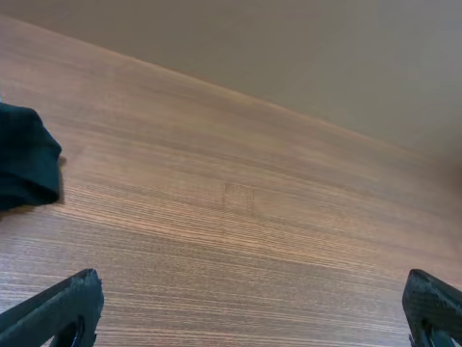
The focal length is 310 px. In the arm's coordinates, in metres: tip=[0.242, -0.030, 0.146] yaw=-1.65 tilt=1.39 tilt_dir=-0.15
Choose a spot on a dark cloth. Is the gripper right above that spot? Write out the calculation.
Dark cloth: at (3, 153)
Spot straight below the gripper: below the image
Error right in the image ≈ -0.168 m
Error up in the image ≈ 0.151 m
Image right, in the arm's axes = (cos(yaw), sin(yaw)) = (cos(-1.65), sin(-1.65)) = (-0.079, -0.997)
Image up, in the arm's axes = (-sin(yaw), cos(yaw)) = (0.997, -0.079)
Move = error right × image right + error up × image up = -0.168 × (-0.079, -0.997) + 0.151 × (0.997, -0.079) = (0.164, 0.156) m
New position = tip + move = (0.242, -0.030) + (0.164, 0.156) = (0.406, 0.126) m
Distance to move = √(0.164² + 0.156²) = 0.226 m
Lined up (within 0.02 m)? 0.226 ≥ 0.02, so no
